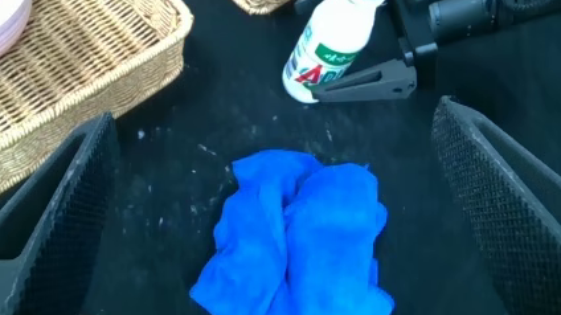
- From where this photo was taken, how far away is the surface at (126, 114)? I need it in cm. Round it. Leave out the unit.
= 37
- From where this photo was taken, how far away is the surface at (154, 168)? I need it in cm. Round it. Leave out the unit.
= 36
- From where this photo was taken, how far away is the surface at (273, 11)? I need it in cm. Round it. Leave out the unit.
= 46
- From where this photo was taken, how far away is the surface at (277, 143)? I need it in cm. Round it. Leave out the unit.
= 40
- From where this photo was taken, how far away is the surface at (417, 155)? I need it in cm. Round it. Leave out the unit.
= 44
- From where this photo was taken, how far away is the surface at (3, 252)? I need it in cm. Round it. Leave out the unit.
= 7
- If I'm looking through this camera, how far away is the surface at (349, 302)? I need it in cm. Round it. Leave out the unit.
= 31
